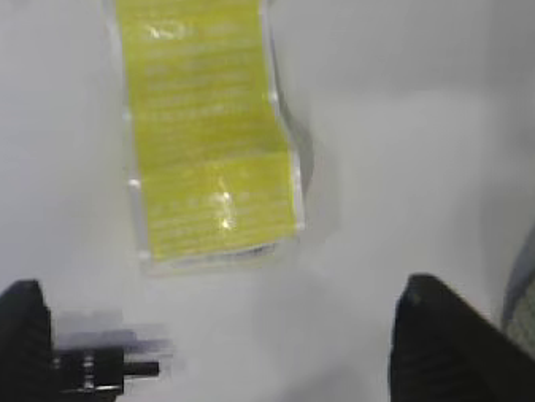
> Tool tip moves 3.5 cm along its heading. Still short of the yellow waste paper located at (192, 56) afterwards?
yes
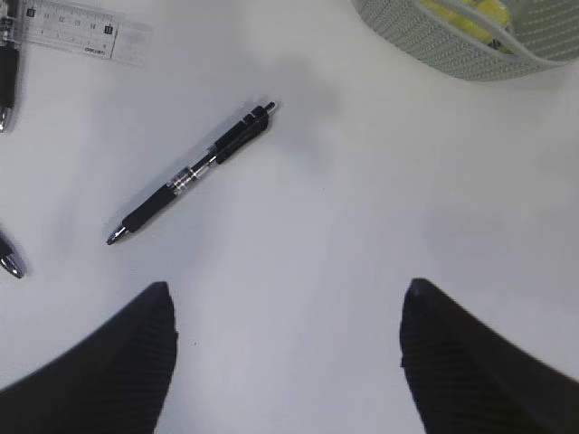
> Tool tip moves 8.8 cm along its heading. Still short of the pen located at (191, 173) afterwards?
yes
